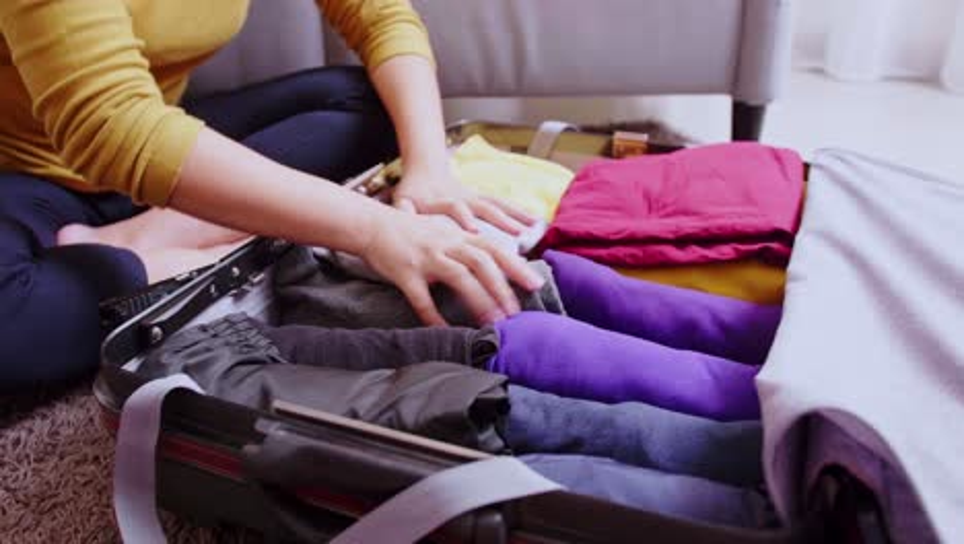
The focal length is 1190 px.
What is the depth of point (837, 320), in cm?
93.3
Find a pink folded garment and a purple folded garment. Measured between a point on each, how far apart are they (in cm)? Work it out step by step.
Pink folded garment: pixel (682, 207), depth ~ 116.6 cm
Purple folded garment: pixel (621, 367), depth ~ 99.0 cm
Difference across the image ~ 16.4 cm
Depth difference = 116.6 - 99.0 = 17.6 cm
Straight-line distance = sqrt(difference across the image**2 + depth difference**2) = sqrt(16.4**2 + 17.6**2) = 24.1 cm
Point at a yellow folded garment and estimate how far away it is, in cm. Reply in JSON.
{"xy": [721, 279], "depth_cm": 110.5}
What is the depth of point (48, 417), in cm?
129.3
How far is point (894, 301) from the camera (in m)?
0.951
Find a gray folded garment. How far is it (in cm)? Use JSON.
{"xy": [338, 392], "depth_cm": 97.9}
